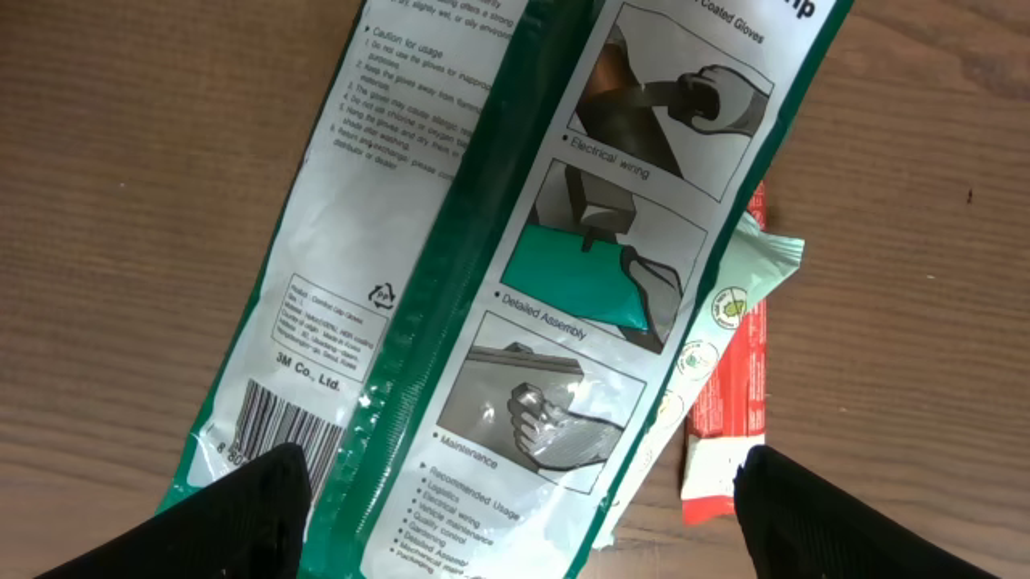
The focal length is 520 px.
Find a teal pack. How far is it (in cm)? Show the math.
Position in the image: (453, 354)
Opposite edges: (303, 159), (683, 339)
Size in pixels = sqrt((683 - 303)^2 + (339 - 159)^2) = 420 px
Real size ≈ 12.7 cm
Distance = focal length * real size / size in pixels = 520 * 12.7 / 420 = 15.7 cm
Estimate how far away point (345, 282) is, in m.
0.158
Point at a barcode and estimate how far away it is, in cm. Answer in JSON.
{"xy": [274, 423], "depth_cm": 16.5}
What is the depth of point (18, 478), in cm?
18.0
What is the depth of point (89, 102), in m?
0.166
